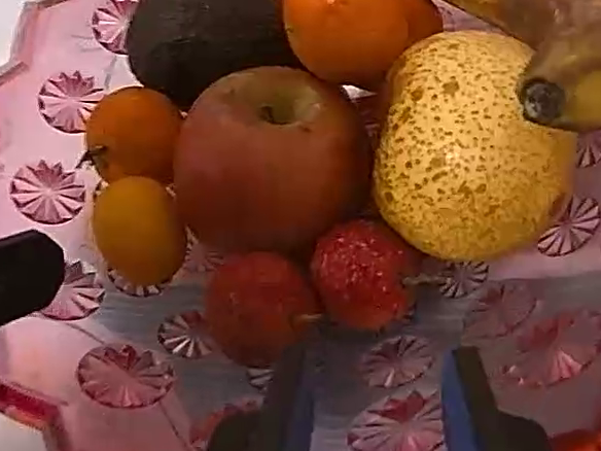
- To tow the red apple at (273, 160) farther from the yellow fruit at (467, 178), which way should the robot drag it, left or right?
- Left.
- With only a small cloth at hand, which would be easier to cover completely, the speckled red fruit at (364, 267) or the yellow fruit at (467, 178)?
- The speckled red fruit.
- Measuring each object's horizontal distance from the right edge of the image, which is closer, the speckled red fruit at (364, 267) or the red apple?
- The speckled red fruit.
- Claim one: the speckled red fruit at (364, 267) is bigger than the yellow fruit at (467, 178). Claim two: the yellow fruit at (467, 178) is bigger than the speckled red fruit at (364, 267). Which claim is true, claim one or claim two?
- Claim two.
- For a narrow frame that holds only half the photo, right or left, which half should go in so the yellow fruit at (467, 178) is excluded?
- Left.
